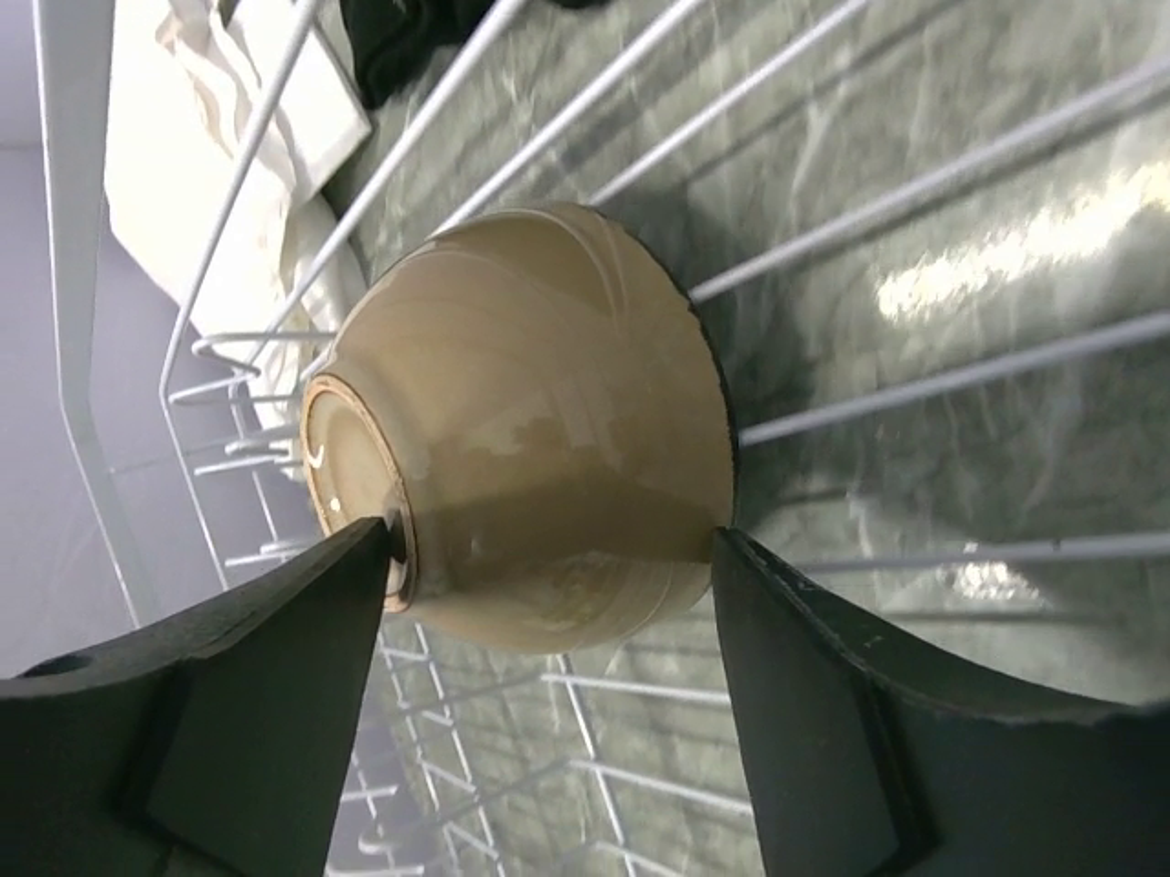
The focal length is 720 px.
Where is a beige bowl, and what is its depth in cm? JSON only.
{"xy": [518, 391], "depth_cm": 12.9}
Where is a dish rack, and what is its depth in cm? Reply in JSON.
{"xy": [445, 832], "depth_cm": 45.4}
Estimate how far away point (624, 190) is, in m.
0.184
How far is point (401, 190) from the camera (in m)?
0.268
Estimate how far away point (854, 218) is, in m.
0.139
